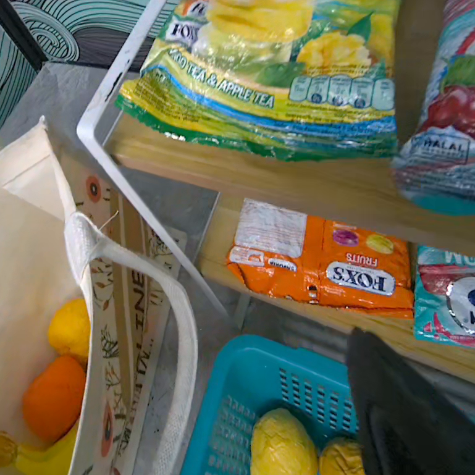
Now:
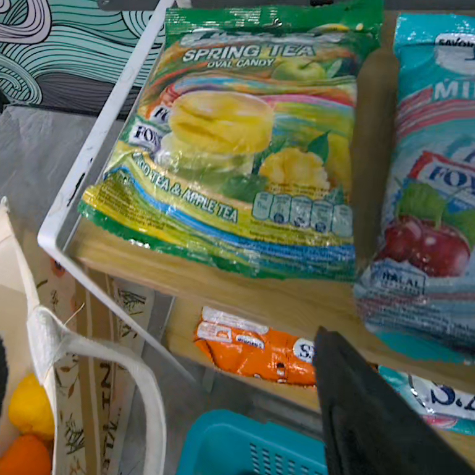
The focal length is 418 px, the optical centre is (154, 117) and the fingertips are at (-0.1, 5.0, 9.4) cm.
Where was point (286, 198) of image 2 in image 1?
[325, 79]
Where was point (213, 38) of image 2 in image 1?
out of view
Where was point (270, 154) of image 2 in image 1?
[309, 40]
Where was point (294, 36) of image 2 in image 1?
out of view
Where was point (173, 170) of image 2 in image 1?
[209, 61]
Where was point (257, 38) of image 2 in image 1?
out of view
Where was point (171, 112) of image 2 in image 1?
[208, 6]
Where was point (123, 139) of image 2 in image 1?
[160, 37]
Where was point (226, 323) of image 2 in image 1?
[259, 247]
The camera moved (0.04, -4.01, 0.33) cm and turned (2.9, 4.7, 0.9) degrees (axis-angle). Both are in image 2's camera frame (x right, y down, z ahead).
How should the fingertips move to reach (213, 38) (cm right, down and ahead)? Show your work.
In image 1: out of view, so can't triangulate
Depth ≈ 24.9 cm
Right of the camera ≈ 3.5 cm
Down from the camera ≈ -4.4 cm
Offset = (right, down, depth) − fingertips = (3.5, -4.4, 24.9) − (-0.1, 5.0, 9.4) = (3.6, -9.4, 15.5) cm
Between the fingers? no
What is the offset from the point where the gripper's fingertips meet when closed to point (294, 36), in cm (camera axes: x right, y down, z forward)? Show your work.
In image 1: out of view, so can't triangulate
Depth ≈ 22.9 cm
Right of the camera ≈ 7.7 cm
Down from the camera ≈ -4.1 cm
Offset = (right, down, depth) − fingertips = (7.7, -4.1, 22.9) − (-0.1, 5.0, 9.4) = (7.8, -9.1, 13.5) cm
Between the fingers? no
